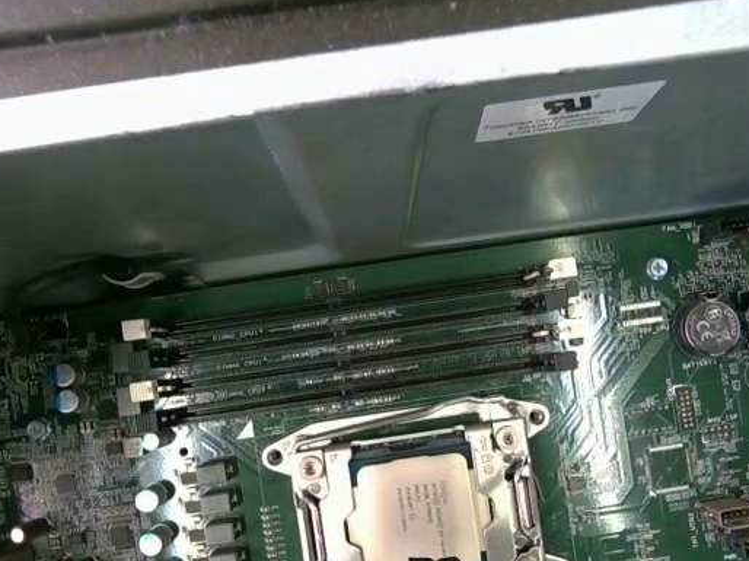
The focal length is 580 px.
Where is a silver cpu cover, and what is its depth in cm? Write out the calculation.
Position in the image: (388, 491)
Edges: (300, 532), (537, 497)
Apparent span = sqrt((537 - 300)**2 + (532 - 497)**2) = 240 px
True span ~ 8.3 cm
Depth = focal length * true span / apparent span = 580 * 8.3 / 240 = 20.1 cm
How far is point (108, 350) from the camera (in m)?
0.205
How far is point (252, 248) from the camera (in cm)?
17.6
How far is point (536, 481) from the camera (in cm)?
20.7
